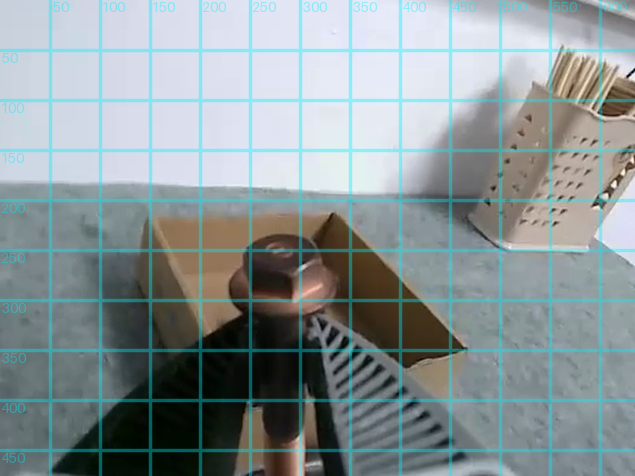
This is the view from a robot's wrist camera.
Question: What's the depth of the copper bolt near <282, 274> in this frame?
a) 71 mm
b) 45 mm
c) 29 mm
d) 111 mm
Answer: d)

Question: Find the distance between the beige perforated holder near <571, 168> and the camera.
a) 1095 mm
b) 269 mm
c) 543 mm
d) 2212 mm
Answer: c)

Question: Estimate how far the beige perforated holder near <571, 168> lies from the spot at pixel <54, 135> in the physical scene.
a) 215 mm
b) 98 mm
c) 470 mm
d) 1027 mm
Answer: c)

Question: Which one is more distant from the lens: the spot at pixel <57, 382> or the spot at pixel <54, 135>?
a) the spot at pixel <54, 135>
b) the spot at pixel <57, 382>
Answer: a)

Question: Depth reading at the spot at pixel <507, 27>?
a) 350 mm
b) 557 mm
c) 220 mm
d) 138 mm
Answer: b)

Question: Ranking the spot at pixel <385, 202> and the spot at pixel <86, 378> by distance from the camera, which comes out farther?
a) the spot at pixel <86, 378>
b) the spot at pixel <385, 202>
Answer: b)

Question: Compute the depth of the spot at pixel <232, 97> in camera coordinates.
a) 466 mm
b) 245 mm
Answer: a)

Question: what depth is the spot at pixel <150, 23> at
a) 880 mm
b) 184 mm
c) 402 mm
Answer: c)

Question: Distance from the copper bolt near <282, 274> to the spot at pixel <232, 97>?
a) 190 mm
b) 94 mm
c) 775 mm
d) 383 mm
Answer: d)

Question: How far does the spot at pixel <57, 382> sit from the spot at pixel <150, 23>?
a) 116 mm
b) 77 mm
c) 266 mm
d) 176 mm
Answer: c)

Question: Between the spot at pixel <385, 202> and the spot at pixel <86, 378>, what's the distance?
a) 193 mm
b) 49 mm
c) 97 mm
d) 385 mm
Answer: d)

